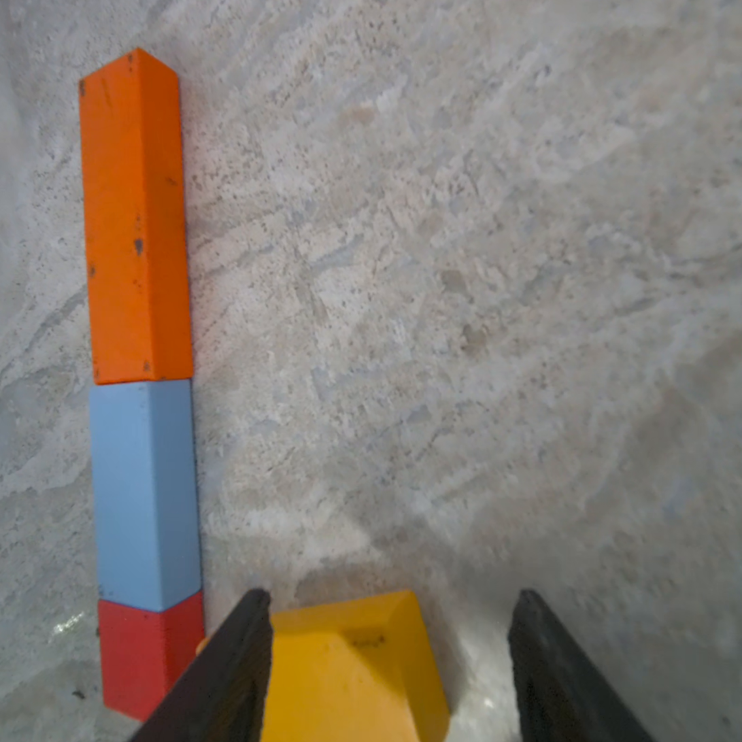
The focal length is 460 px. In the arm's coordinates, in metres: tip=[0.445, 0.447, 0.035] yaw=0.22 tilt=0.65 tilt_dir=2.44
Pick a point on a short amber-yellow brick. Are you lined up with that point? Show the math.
Short amber-yellow brick: at (349, 683)
Going straight down, the gripper lands at: (411, 600)
Gap right in the picture ≈ -0.012 m
Gap up in the picture ≈ -0.016 m
Picture right, in the arm's axes = (cos(yaw), sin(yaw)) = (cos(0.22), sin(0.22)) = (0.976, 0.218)
Picture up, in the arm's axes = (-sin(yaw), cos(yaw)) = (-0.218, 0.976)
Move = gap right × picture right + gap up × picture up = -0.012 × (0.976, 0.218) + (-0.016) × (-0.218, 0.976) = (-0.008, -0.018) m
Target = tip + move = (0.445, 0.447) + (-0.008, -0.018) = (0.437, 0.429) m
Distance to move = √((-0.008)² + (-0.018)²) = 0.01970 m
Lined up (within 0.02 m)? 0.01970 < 0.02, so yes
